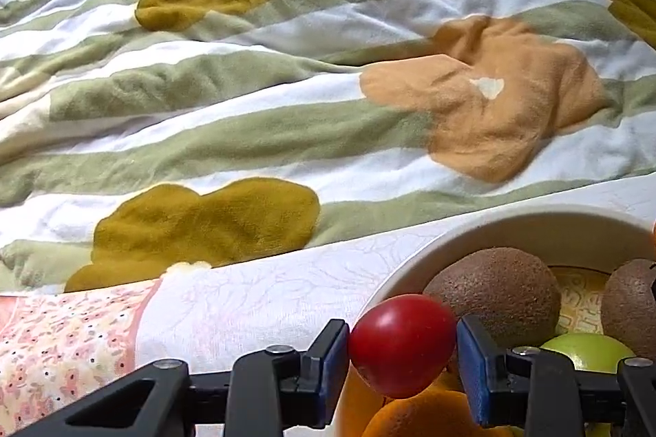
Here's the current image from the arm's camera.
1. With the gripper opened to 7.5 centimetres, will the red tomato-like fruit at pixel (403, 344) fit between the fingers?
yes
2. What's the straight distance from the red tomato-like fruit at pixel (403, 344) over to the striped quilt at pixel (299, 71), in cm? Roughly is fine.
roughly 52 centimetres
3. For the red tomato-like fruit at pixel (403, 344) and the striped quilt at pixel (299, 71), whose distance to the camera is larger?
the striped quilt
